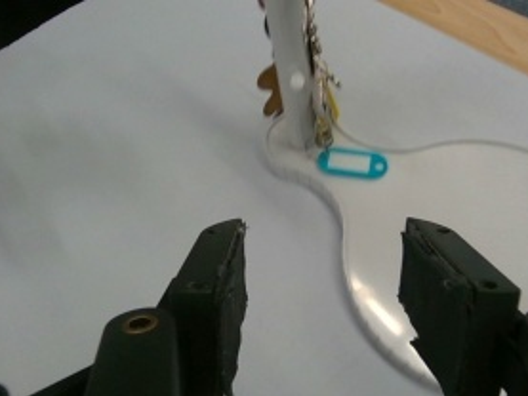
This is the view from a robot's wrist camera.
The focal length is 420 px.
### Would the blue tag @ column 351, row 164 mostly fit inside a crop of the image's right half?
yes

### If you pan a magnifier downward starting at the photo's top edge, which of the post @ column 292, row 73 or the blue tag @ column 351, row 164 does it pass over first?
the post

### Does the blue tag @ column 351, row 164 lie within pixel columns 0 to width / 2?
no

